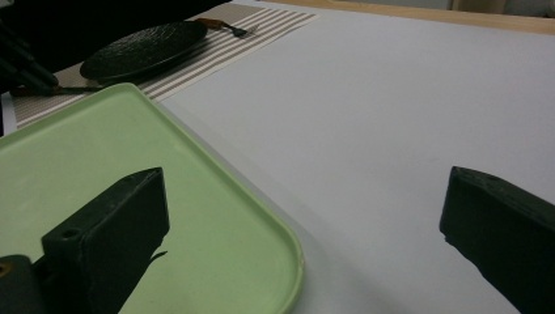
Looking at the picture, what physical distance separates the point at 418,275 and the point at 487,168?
9.7 cm

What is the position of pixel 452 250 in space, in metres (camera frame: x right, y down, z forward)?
(0.096, 0.052, 0.155)

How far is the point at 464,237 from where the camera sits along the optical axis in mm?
83

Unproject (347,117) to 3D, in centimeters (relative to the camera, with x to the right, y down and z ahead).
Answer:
(6.4, -3.6, 25.7)

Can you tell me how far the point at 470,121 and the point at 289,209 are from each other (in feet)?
0.53

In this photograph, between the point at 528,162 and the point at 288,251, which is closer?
the point at 288,251

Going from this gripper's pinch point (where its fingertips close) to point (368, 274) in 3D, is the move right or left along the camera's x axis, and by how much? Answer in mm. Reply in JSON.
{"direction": "right", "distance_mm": 41}

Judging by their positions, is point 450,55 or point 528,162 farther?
point 450,55

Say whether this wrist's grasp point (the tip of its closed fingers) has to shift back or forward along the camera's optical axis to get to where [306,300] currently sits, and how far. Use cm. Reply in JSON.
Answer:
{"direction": "forward", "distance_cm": 3.7}

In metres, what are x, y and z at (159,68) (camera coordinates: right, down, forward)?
(-0.178, -0.133, 0.429)

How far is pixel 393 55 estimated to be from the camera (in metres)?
0.33

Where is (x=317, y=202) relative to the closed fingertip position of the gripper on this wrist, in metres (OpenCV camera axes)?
(0.019, 0.025, 0.083)

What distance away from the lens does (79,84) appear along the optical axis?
1.485 feet

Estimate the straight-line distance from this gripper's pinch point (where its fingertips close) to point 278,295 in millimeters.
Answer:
77

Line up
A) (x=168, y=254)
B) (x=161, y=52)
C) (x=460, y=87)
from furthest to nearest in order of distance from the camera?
(x=161, y=52) > (x=460, y=87) > (x=168, y=254)

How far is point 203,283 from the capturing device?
0.534 ft

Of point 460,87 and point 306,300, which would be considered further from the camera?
point 460,87

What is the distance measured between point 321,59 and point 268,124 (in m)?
0.14

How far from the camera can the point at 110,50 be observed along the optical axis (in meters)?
0.49

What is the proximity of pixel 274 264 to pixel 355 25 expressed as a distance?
372 mm

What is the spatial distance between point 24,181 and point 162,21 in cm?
49.1

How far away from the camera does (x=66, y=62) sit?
574 mm

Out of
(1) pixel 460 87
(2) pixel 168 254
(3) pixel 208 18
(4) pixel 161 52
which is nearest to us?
(2) pixel 168 254

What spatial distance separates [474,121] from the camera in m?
0.23

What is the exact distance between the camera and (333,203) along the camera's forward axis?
0.630 feet

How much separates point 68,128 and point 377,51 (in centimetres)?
38.1

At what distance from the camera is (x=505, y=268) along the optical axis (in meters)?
0.07
